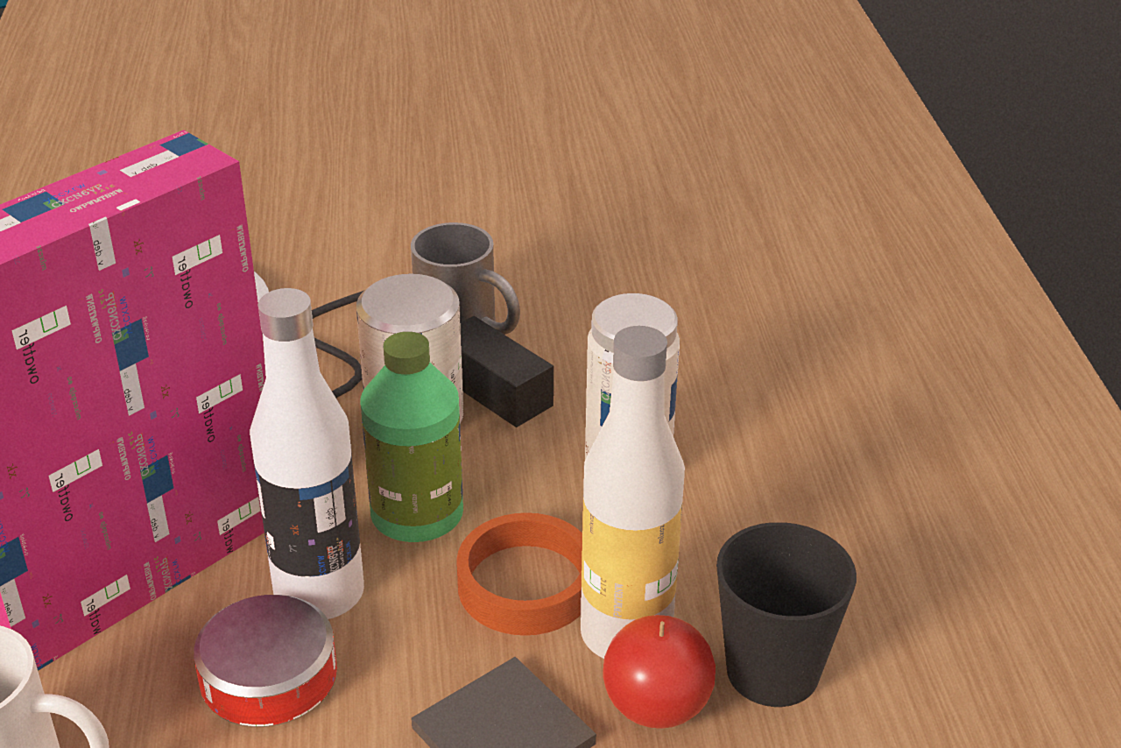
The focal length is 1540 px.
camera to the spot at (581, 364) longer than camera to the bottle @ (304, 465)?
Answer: yes
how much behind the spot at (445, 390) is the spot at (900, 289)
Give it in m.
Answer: 0.300
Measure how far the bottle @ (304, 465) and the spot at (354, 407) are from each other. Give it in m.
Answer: 0.260
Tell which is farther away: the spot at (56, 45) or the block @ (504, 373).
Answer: spot at (56, 45)
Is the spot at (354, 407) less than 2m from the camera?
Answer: yes
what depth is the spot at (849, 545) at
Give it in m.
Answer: 1.067
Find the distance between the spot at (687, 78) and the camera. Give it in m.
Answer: 1.639
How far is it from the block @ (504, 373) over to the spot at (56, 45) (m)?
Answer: 0.825
